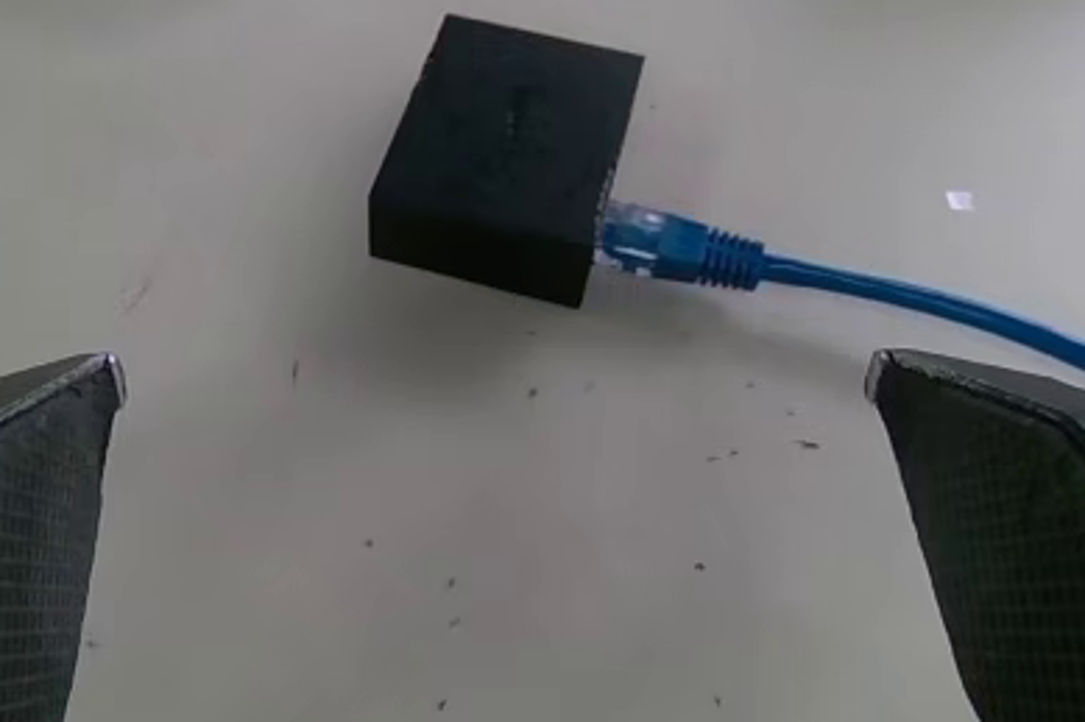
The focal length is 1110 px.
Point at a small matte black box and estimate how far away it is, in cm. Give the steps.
Position in the image: (492, 185)
Edge pixels: (399, 128), (610, 183)
Size in pixels = sqrt((610 - 399)^2 + (183 - 128)^2) = 218 px
True size ≈ 4.1 cm
Distance from the camera = focal length * true size / size in pixels = 1110 * 4.1 / 218 = 20.9 cm
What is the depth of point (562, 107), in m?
0.211
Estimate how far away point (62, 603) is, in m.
0.085
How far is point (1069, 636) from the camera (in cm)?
7.3
